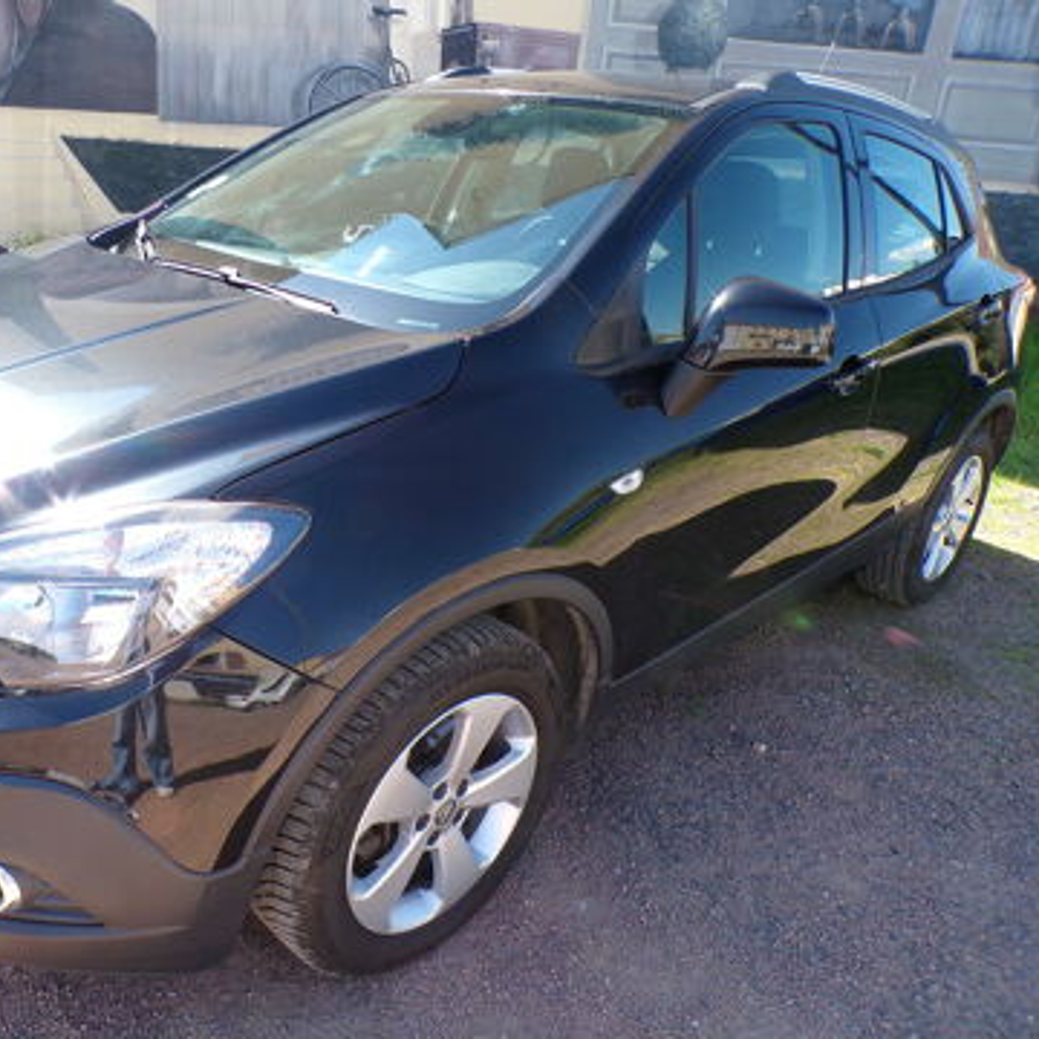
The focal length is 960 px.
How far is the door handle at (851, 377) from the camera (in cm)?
227.7
